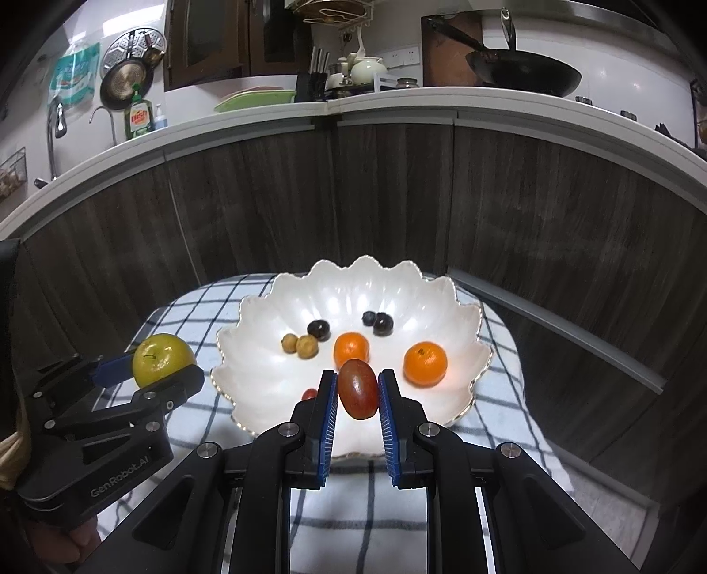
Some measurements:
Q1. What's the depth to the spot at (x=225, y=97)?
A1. The camera is 66.2 cm from the spot at (x=225, y=97).

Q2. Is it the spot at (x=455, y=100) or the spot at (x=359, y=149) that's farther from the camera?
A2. The spot at (x=359, y=149), I'd say.

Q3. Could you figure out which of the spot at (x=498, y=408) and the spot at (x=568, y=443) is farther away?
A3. It's the spot at (x=568, y=443).

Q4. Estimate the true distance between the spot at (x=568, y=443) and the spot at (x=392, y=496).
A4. Just about 62.2 cm.

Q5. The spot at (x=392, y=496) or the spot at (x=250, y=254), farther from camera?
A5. The spot at (x=250, y=254) is further away.

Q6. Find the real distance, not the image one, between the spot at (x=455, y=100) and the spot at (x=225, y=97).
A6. Somewhere around 79.2 cm.

